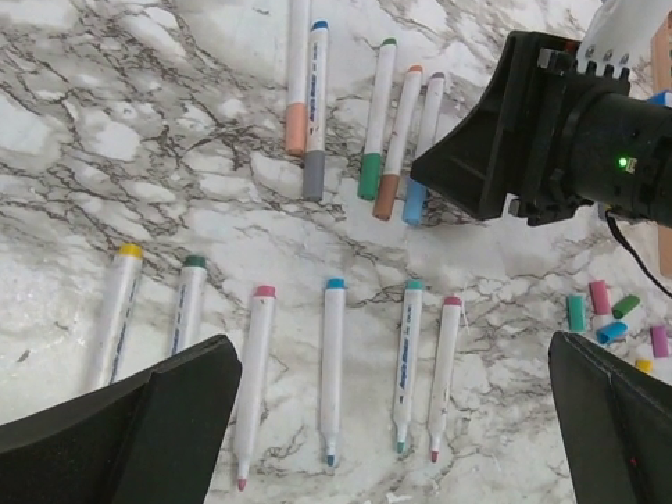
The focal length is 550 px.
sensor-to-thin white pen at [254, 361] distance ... 30.5cm
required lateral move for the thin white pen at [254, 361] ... left
